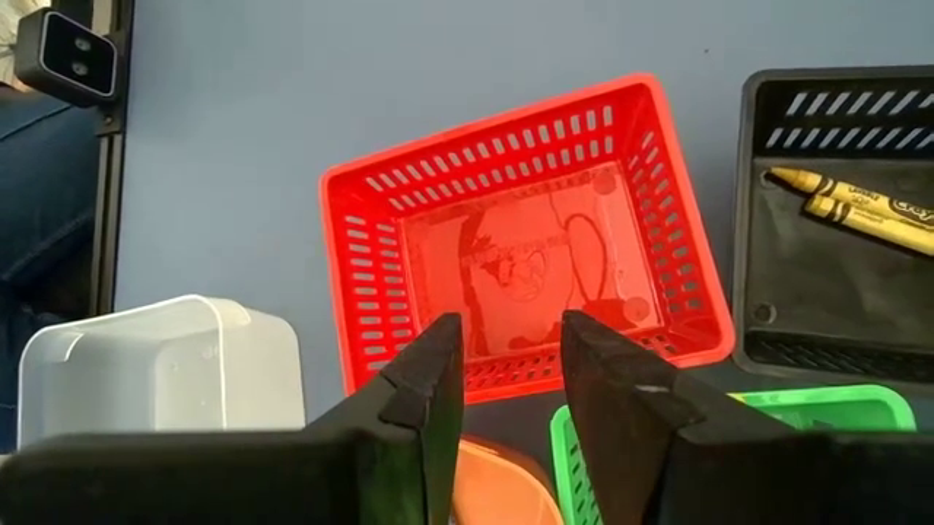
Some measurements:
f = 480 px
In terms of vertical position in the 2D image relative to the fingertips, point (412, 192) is further up.
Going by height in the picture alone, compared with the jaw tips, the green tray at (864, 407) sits lower.
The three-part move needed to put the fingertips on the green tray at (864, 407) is 124 millimeters to the right, 46 millimeters down and 35 millimeters forward.
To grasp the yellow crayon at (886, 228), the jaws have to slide right.
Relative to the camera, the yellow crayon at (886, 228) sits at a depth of 194 millimeters.
